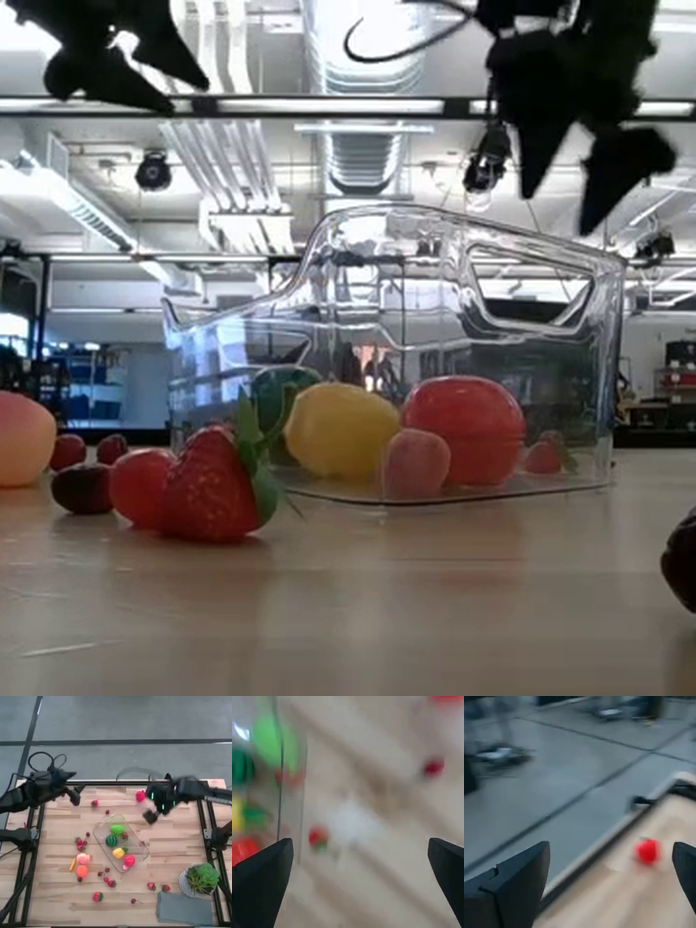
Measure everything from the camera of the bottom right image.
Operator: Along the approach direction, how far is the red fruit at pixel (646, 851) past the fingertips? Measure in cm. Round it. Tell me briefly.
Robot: Something like 32 centimetres.
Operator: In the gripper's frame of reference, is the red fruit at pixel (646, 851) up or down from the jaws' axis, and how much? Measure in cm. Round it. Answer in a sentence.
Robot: Offset is 19 centimetres down.
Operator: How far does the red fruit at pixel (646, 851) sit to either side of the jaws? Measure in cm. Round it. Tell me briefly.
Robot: Roughly 11 centimetres right.
